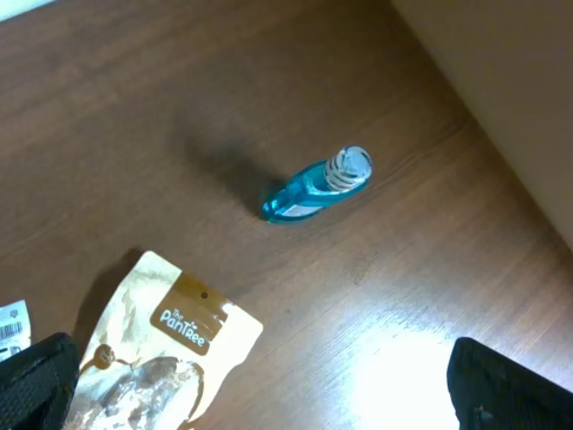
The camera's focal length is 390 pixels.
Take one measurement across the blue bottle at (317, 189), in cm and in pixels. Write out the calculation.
True span ~ 4.2 cm
Endpoints: (306, 168), (327, 207)
Span in the image = sqrt((327 - 306)**2 + (207 - 168)**2) = 44 px
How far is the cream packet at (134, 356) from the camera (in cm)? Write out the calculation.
True span ~ 13.8 cm
Endpoints: (94, 331), (209, 404)
Span in the image = sqrt((209 - 94)**2 + (404 - 331)**2) = 136 px
Distance from the camera = focal length * true span / span in the image = 390 * 13.8 / 136 = 39.6 cm
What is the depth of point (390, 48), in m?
0.573
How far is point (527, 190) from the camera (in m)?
0.575
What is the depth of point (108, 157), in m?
0.445
